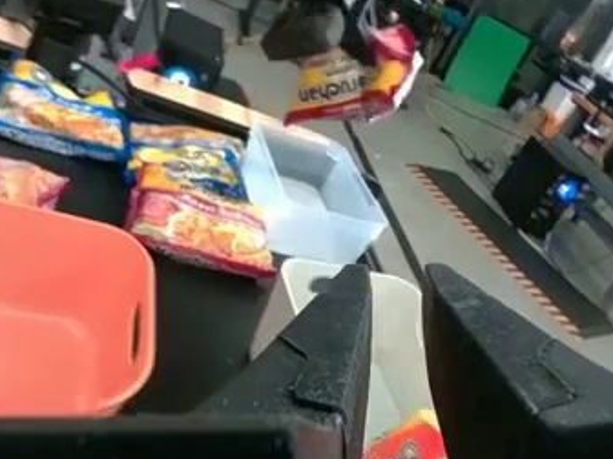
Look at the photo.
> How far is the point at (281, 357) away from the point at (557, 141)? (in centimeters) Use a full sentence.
In the real scene, the point at (281, 357) and the point at (557, 141) are separated by 386.9 centimeters, point to point.
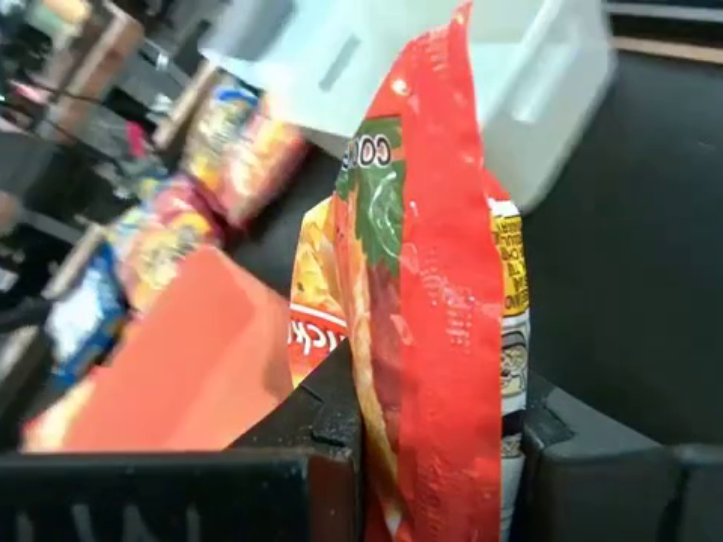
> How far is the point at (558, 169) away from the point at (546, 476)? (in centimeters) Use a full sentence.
In the real scene, the point at (558, 169) and the point at (546, 476) are separated by 24.9 centimeters, point to point.
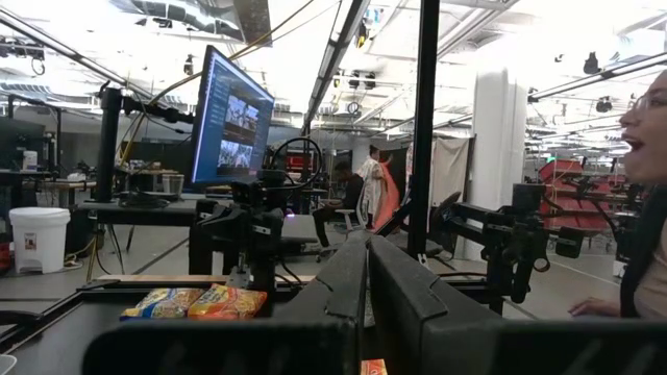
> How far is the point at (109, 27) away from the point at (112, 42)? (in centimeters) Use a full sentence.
In the real scene, the point at (109, 27) and the point at (112, 42) are separated by 44.9 centimeters, point to point.
